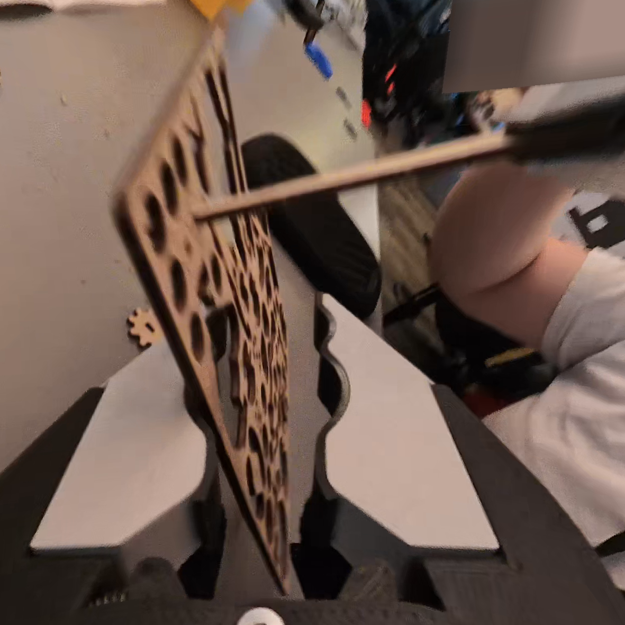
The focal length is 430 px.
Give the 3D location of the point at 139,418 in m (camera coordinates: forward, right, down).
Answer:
(0.082, -0.035, 0.022)

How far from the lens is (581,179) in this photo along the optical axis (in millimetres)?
113

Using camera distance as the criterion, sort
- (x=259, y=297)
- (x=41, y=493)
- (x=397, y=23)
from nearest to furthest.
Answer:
(x=41, y=493) → (x=259, y=297) → (x=397, y=23)

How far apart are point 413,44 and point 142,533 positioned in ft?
7.566

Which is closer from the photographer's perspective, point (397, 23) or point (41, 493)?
point (41, 493)

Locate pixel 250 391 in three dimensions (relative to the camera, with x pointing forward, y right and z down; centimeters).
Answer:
(13.3, -2.1, 2.6)

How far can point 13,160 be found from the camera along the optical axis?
0.625 ft

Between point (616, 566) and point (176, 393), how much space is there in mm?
341

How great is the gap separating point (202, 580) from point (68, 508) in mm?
130

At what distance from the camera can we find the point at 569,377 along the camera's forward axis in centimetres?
42.6

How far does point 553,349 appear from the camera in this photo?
1.426 ft

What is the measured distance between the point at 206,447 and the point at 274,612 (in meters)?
0.033

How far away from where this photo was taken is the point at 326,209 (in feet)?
1.347

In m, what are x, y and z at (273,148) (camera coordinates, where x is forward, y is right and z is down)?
(0.377, -0.038, -0.140)

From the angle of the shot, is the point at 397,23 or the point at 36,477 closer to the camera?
the point at 36,477

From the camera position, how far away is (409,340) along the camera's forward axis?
2.316 metres

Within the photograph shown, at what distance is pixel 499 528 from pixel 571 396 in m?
0.391

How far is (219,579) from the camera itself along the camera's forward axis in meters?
0.174

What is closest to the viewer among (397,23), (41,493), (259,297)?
(41,493)

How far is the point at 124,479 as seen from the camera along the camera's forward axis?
6.9 cm

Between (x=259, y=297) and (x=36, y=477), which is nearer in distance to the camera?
(x=36, y=477)

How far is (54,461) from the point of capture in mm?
71

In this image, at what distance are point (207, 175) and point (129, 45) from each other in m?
0.283
